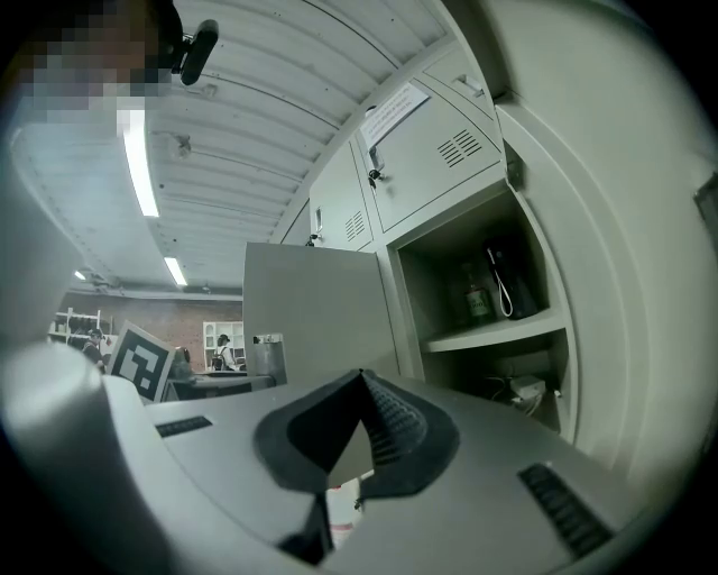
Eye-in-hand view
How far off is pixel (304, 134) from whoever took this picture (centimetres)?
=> 119.4 centimetres
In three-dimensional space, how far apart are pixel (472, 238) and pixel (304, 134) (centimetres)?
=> 172.8 centimetres
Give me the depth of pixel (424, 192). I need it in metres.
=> 0.281 metres
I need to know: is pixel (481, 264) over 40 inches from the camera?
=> no
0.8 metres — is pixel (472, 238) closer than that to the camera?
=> yes
